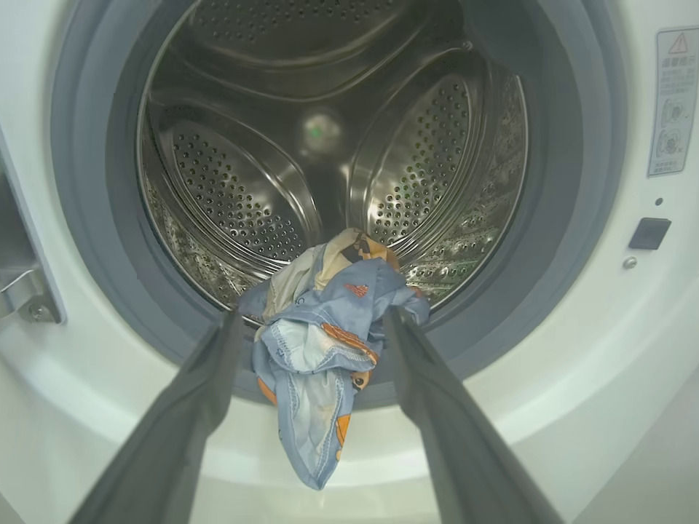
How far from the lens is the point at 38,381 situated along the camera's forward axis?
0.738ft

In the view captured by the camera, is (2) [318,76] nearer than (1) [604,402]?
No

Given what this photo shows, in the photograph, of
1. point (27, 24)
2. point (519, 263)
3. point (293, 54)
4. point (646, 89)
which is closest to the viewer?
point (27, 24)

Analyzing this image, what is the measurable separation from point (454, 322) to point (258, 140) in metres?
0.397

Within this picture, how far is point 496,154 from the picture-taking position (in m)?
0.541

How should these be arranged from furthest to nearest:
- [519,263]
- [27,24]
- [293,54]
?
[293,54]
[519,263]
[27,24]

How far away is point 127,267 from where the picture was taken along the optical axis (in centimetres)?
21.2

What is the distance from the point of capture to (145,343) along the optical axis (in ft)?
0.784

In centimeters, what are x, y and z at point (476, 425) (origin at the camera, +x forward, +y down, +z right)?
(6.4, 3.0, 2.3)

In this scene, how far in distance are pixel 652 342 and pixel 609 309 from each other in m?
0.040

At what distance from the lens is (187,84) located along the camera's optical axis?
0.484 meters

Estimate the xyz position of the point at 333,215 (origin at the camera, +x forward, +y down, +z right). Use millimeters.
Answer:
(588, -77, -26)

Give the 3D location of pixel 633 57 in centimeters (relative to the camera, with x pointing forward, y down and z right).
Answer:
(19.5, -10.9, 15.2)

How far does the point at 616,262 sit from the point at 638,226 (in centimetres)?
2.7

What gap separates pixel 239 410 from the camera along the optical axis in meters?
0.279

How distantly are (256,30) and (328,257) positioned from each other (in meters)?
0.336

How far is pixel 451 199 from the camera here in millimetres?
597

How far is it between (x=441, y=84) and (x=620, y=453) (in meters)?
0.496

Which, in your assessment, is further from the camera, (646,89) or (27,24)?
(646,89)

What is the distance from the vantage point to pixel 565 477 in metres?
0.347

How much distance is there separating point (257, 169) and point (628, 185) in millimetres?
463

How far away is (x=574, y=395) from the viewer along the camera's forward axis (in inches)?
11.57
